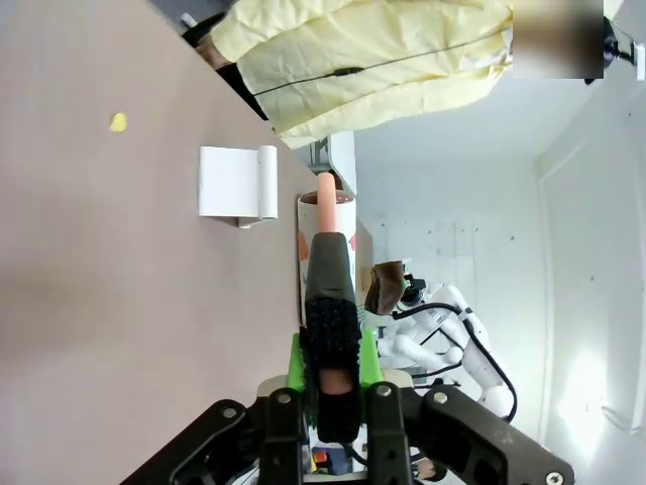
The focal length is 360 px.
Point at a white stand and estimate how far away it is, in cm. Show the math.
Position in the image: (238, 179)
Edge pixels: (199, 186), (277, 186)
Apparent size = 277 - 199 = 78 px
Real size ≈ 11.1 cm
Depth = focal length × real size / apparent size = 360 × 11.1 / 78 = 51.2 cm
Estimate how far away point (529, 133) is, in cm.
339.6
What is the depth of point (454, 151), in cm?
402.2
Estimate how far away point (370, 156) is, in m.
4.426
